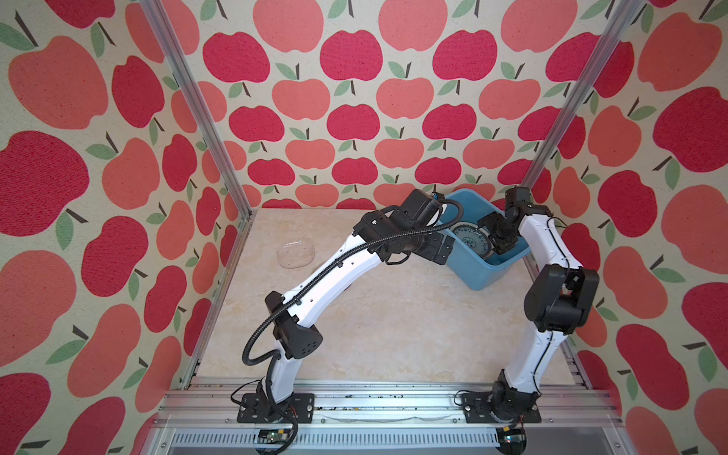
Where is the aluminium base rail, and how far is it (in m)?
(428, 415), 0.746 m
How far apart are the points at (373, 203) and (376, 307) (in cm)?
49.4
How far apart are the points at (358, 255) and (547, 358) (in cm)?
47.4
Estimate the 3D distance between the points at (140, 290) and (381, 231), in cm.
63.0
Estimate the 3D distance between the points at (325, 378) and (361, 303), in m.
0.26
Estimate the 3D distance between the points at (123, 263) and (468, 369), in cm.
94.0
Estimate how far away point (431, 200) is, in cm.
51.9
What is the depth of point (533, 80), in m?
0.86
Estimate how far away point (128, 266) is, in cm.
64.8
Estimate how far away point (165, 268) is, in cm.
76.4
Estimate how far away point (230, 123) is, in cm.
96.1
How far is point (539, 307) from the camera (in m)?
0.54
